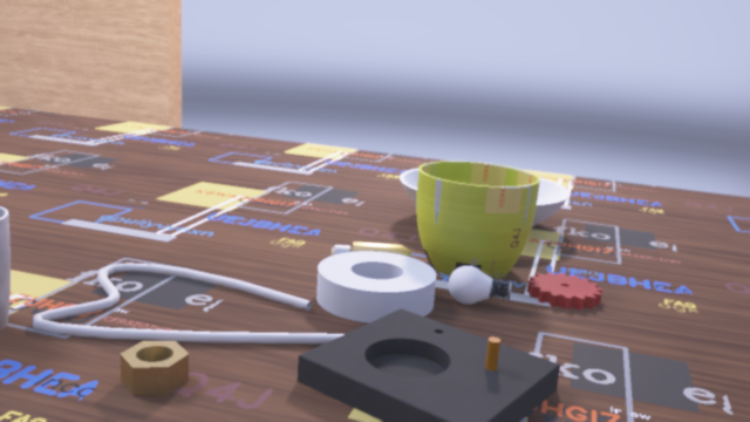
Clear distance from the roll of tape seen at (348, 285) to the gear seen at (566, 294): 66 mm
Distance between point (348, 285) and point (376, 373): 93 mm
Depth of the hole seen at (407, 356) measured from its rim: 9 mm
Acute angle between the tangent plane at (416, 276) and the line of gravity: 90 deg
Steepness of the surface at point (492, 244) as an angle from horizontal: 78 deg
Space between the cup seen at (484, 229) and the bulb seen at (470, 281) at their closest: 23 mm
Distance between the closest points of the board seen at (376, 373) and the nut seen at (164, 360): 49 mm
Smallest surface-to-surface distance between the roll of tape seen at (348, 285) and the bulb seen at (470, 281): 9 mm
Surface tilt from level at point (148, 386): 90 deg
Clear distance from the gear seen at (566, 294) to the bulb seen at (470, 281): 23 mm
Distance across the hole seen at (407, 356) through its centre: 40 mm
